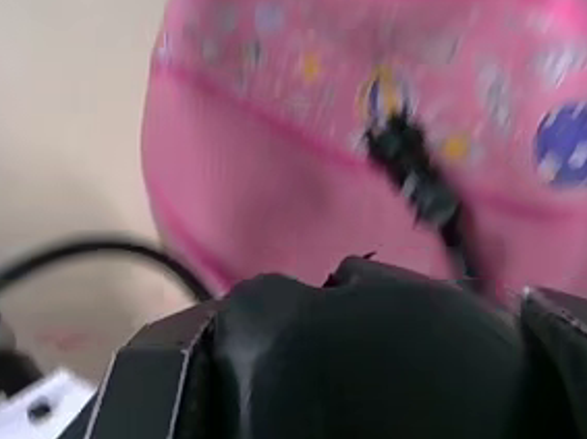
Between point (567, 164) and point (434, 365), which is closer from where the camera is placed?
point (434, 365)

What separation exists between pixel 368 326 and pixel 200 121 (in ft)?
0.714

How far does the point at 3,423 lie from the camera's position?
0.204 metres

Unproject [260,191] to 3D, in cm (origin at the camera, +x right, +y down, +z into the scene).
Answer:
(-1.2, -1.0, 29.2)

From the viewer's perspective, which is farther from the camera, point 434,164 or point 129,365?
point 434,164

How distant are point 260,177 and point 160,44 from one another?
2.39 inches

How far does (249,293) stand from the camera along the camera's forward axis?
8.8 centimetres

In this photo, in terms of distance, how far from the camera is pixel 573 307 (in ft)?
0.276

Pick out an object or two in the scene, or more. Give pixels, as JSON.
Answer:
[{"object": "needle", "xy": [403, 158]}]

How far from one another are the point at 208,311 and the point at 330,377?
1.8 centimetres

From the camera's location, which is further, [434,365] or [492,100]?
[492,100]

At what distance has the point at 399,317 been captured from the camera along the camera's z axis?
8.4cm

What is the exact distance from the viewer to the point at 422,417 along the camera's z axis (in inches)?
2.93

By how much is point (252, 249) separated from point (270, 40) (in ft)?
0.246

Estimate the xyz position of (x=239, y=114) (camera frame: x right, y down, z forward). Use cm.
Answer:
(-2.0, -3.7, 29.4)

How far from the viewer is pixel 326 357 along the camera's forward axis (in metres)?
0.078

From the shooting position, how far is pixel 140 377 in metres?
0.071

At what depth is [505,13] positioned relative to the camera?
266 mm
